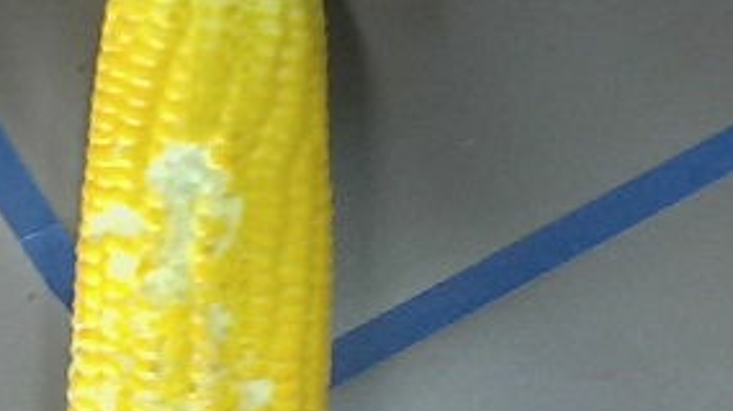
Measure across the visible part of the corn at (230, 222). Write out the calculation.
Real size ≈ 4.7 cm
Edge pixels: (81, 215), (330, 228)
Size in the image = √((330 - 81)² + (228 - 215)²) = 249 px
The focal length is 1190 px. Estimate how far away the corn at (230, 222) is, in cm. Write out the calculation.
Depth = focal length × real size / size in the image = 1190 × 4.7 / 249 = 22.5 cm
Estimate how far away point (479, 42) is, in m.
0.26
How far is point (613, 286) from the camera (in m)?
0.27
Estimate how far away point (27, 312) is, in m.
0.26
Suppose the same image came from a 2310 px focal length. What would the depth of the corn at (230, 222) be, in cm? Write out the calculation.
Depth = focal length × real size / size in the image = 2310 × 4.7 / 249 = 43.6 cm
